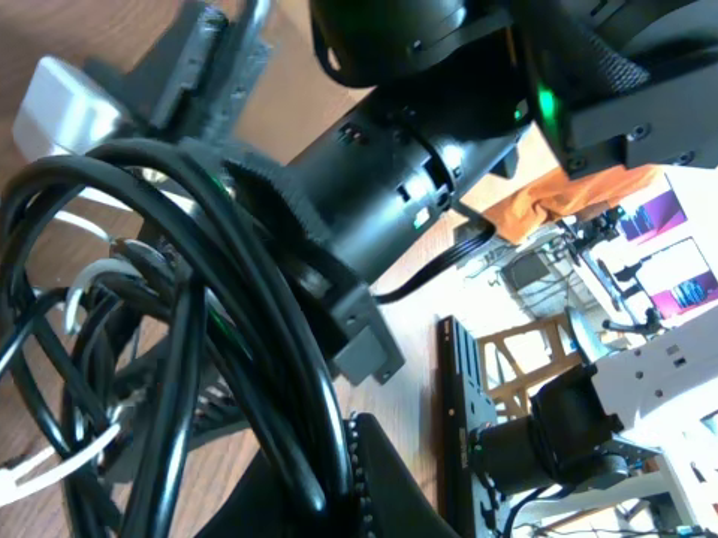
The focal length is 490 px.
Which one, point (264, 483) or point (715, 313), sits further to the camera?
point (715, 313)

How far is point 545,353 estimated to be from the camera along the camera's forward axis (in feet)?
8.18

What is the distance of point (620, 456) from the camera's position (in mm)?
402

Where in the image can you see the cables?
(220, 344)

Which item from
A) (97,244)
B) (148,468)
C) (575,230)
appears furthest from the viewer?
(575,230)

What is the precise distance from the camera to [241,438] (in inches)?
11.57

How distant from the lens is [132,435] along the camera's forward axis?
0.494 ft

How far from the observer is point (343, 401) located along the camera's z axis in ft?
1.30

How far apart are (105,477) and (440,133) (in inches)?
6.44

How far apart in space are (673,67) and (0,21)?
1.211ft

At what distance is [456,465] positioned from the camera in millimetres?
463

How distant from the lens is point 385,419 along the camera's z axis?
1.419 feet

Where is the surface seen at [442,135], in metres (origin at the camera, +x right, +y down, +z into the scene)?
(0.030, -0.048, 0.177)

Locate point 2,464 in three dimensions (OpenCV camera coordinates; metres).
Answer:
(-0.146, 0.080, 0.188)

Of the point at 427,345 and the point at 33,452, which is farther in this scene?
the point at 427,345

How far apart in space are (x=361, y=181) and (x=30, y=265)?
0.18 m

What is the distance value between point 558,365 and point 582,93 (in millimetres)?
2353

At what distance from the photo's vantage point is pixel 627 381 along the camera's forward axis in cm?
38.4
